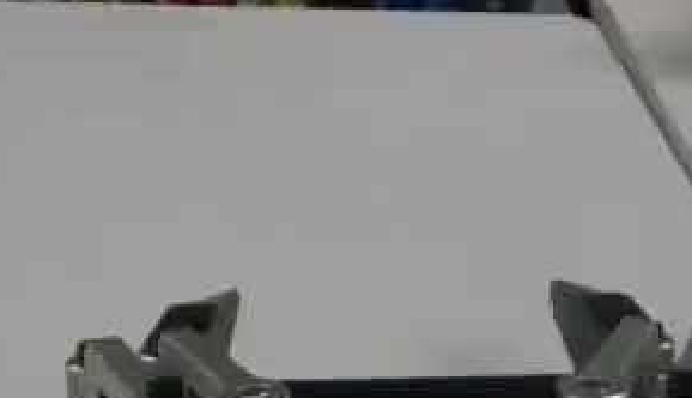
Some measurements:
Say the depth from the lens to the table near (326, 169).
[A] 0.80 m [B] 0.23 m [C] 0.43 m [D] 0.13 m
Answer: [C]
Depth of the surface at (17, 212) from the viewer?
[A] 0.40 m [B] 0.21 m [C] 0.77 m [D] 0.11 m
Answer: [A]
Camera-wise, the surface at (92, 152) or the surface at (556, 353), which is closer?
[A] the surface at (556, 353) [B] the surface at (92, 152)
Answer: [A]
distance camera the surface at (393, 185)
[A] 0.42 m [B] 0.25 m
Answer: [A]
